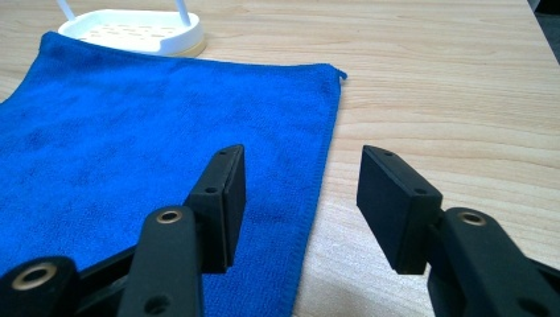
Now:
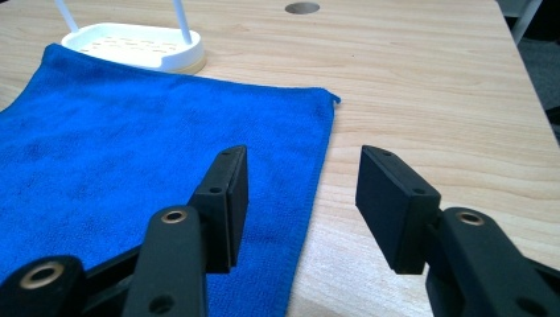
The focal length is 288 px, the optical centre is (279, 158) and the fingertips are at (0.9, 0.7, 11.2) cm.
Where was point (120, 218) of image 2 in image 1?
[123, 203]
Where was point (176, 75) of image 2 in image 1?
[176, 59]
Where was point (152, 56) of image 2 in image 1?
[151, 41]
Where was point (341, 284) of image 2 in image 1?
[354, 262]
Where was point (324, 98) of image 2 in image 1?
[330, 74]
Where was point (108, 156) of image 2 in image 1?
[110, 142]
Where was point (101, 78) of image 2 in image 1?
[99, 65]
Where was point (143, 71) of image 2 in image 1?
[142, 57]
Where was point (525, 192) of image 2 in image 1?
[547, 162]
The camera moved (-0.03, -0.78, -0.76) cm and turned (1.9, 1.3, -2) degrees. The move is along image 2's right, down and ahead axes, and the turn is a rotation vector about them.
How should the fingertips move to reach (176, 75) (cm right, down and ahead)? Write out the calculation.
Same point in image 1: (176, 59)
Lens distortion: small, but the point shifts too little to triangulate reliably
Depth ~ 27.2 cm
Right of the camera = (x - centre x) * depth / focal length = (176 - 279) * 27.2 / 288 = -9.7 cm
Down from the camera = (y - centre y) * depth / focal length = (75 - 158) * 27.2 / 288 = -7.8 cm
From the fingertips = (right, down, depth) - fingertips = (-9.7, -7.8, 27.2) - (0.9, 0.7, 11.2) = (-10.6, -8.5, 16.0) cm
Between the fingers? no
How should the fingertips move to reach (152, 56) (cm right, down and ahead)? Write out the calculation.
Same point in image 1: (151, 41)
Lens distortion: small
With the camera's turn undone = (151, 41) rotated by (-1.9, -1.3, 2) degrees = (149, 46)
Parallax in y = 46 - 56 = -10 px
Pixels from centre = 46 - 158 = -112 px
Depth = (focal length * move down - pixels from centre * move ahead) / parallax = (288 * (-0.78) - (-112) * (-0.76)) / (-10) = (-224.64 - 85.12) / (-10) = -309.76 / (-10) = 31.0 cm
Right of the camera ~ -13.8 cm
Down from the camera ~ -11.1 cm
From the fingertips = (right, down, depth) - fingertips = (-13.8, -11.1, 31.0) - (0.9, 0.7, 11.2) = (-14.7, -11.8, 19.8) cm
Between the fingers? no
